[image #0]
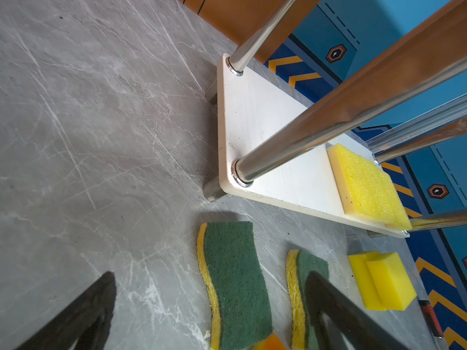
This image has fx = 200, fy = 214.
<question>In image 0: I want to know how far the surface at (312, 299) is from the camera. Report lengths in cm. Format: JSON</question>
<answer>{"answer_cm": 9.4}</answer>
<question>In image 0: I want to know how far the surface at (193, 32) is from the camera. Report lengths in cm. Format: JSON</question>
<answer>{"answer_cm": 36.7}</answer>
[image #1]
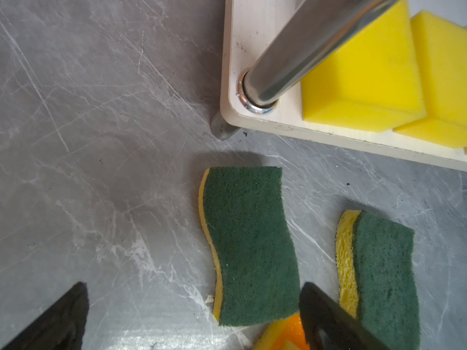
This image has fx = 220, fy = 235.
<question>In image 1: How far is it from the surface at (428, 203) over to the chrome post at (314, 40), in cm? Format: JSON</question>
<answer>{"answer_cm": 30.1}</answer>
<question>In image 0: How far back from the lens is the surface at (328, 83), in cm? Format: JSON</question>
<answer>{"answer_cm": 60.6}</answer>
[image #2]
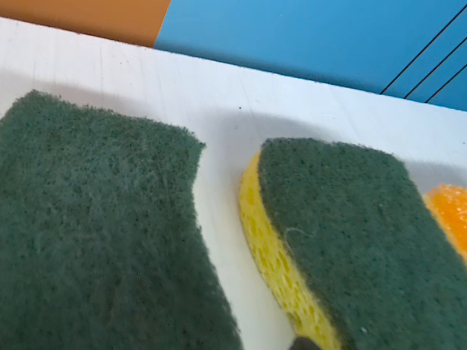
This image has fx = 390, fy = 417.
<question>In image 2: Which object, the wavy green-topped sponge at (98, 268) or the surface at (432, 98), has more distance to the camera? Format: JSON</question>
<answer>{"answer": "surface at (432, 98)"}</answer>
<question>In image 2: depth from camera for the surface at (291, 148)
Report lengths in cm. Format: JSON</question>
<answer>{"answer_cm": 16.9}</answer>
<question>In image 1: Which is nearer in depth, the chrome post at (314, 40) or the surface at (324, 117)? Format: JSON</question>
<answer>{"answer": "chrome post at (314, 40)"}</answer>
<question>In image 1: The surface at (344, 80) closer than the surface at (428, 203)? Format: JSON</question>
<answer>{"answer": true}</answer>
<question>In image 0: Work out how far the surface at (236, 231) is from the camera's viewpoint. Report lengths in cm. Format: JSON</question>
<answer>{"answer_cm": 23.1}</answer>
